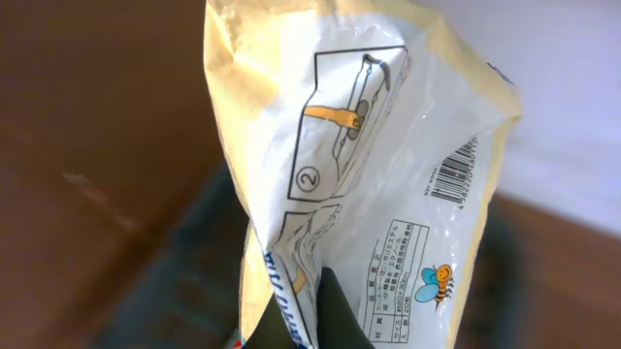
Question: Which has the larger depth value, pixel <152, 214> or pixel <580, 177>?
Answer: Pixel <580, 177>.

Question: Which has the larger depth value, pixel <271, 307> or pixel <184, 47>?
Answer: Pixel <184, 47>.

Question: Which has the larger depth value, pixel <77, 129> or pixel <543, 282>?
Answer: Pixel <543, 282>.

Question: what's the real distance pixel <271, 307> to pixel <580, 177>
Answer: Around 25.0 inches.

